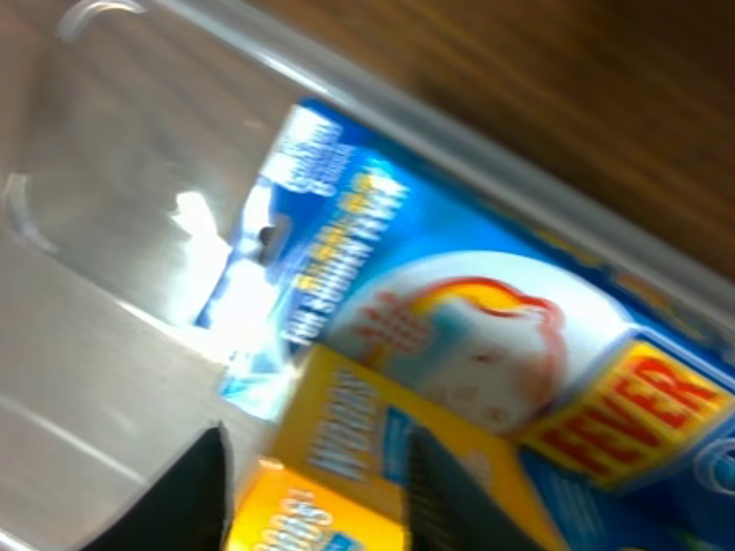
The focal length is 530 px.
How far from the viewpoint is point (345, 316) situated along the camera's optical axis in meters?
0.164

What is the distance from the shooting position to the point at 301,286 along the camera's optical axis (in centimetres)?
16.2

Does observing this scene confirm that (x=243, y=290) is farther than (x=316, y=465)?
Yes

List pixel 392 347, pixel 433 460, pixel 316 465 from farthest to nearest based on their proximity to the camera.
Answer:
1. pixel 392 347
2. pixel 316 465
3. pixel 433 460

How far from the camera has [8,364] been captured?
221 mm

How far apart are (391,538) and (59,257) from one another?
0.167 meters

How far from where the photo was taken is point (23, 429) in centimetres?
23.2

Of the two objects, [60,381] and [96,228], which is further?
[60,381]

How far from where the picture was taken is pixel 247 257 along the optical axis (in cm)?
18.8

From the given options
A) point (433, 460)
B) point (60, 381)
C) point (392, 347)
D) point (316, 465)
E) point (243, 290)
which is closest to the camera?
point (433, 460)

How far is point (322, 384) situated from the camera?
15.2 cm

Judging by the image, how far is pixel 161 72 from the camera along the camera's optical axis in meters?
0.176

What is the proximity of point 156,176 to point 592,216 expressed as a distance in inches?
6.02

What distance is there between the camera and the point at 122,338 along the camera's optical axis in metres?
0.212

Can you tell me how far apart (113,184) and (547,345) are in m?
0.161

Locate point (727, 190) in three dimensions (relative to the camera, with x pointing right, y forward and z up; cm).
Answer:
(11.3, 17.7, 2.7)

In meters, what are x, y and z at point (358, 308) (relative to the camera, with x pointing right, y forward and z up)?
(-0.003, 0.163, -0.010)

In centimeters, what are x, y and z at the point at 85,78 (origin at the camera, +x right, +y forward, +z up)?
(-10.0, 17.8, 7.0)

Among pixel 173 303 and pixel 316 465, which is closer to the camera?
pixel 316 465

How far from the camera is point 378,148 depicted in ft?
0.493

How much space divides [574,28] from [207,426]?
20.1 centimetres

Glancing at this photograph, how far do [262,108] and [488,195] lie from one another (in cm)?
8.2

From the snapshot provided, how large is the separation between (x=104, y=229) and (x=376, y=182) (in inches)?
4.52
